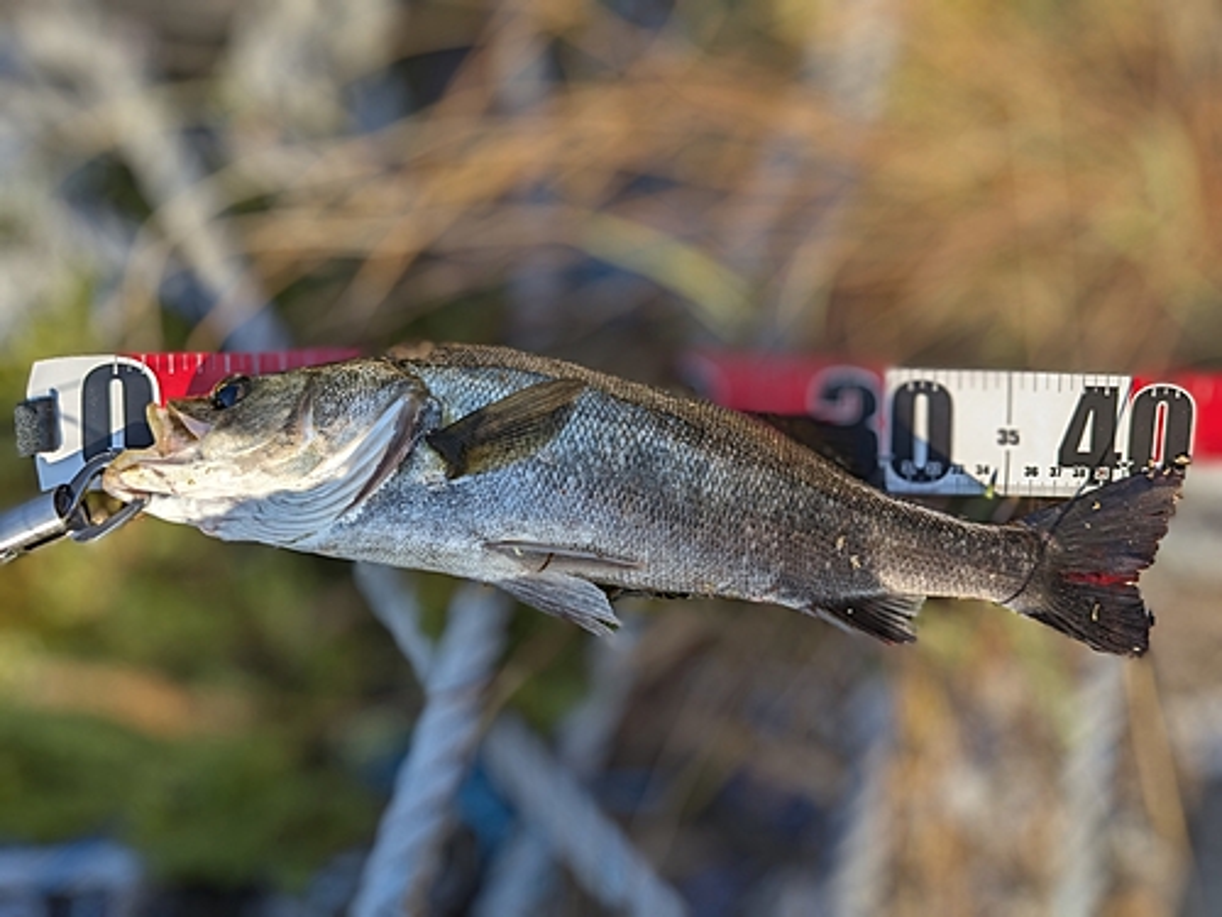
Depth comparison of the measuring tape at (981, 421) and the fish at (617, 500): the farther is the measuring tape.
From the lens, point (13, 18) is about 0.669 m away.
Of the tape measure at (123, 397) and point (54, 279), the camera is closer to the tape measure at (123, 397).
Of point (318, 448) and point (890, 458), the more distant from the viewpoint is point (890, 458).
